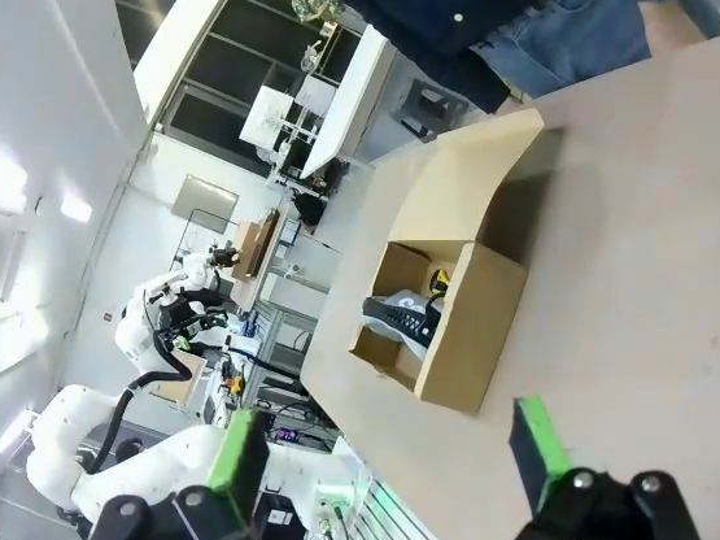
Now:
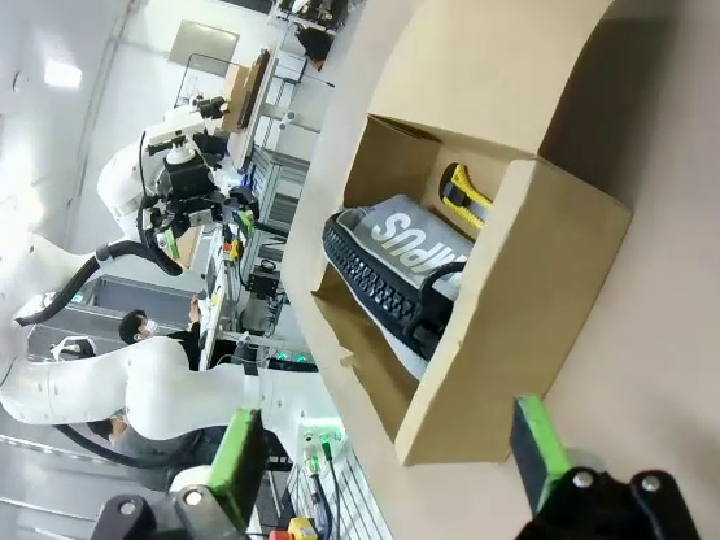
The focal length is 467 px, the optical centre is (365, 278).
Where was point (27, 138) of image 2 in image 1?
[41, 260]
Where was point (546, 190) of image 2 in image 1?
[481, 256]
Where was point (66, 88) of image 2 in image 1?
[78, 222]
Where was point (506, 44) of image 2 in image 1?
[464, 195]
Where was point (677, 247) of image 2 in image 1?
[549, 278]
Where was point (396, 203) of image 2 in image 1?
[404, 293]
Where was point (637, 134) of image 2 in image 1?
[531, 233]
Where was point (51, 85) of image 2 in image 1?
[66, 215]
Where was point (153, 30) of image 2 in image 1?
[159, 180]
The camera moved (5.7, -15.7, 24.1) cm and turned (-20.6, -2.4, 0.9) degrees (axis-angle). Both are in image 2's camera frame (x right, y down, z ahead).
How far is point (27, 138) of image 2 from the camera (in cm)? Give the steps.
In image 1: (41, 260)
Lens distortion: too large to triangulate
Estimated depth ≈ 297.9 cm
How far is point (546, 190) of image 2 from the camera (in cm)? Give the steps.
In image 1: (481, 256)
Lens distortion: too large to triangulate
Estimated depth ≈ 21.1 cm
